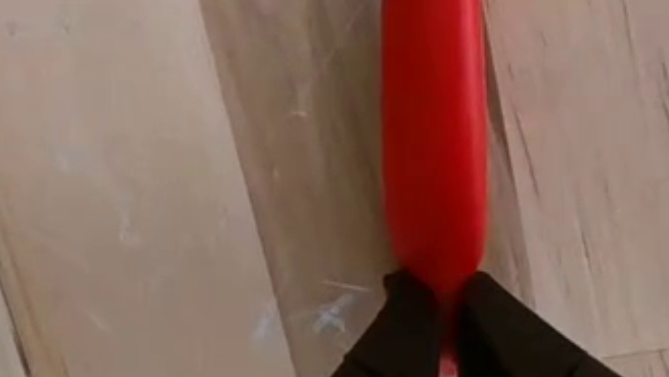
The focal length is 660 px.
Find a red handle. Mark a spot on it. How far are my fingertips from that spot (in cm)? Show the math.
Where the fingertips would meet: pixel (453, 298), depth ≈ 10.9 cm
Red handle: pixel (432, 45), depth ≈ 8.7 cm
Ahead = object depth - fingertip depth = 8.7 - 10.9 = -2.2 cm
Right of the fingertips ≈ -0.5 cm
Down from the fingertips ≈ -3.7 cm
Distance = √(ahead² + right² + down²) = √((-2.2)² + (-0.5)² + (-3.7)²) = 4.3 cm
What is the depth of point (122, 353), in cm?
11.7
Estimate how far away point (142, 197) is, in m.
0.109
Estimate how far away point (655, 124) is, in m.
0.097
